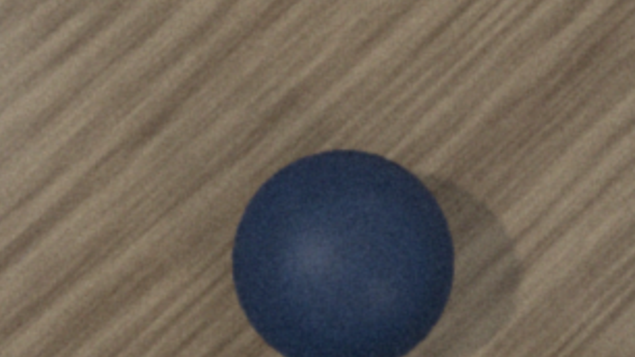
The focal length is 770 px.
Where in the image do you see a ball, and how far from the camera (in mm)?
(343,262), 163 mm

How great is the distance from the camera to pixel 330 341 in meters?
0.168

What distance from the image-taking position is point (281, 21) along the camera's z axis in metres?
0.216

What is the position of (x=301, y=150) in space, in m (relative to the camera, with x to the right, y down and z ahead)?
(-0.004, -0.008, 0.217)

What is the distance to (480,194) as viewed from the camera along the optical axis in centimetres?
22.2

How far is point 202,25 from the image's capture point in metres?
0.214

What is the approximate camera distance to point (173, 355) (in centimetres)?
21.4

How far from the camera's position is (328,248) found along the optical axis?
164mm

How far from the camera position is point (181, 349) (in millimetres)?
214

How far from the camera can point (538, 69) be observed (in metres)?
0.223
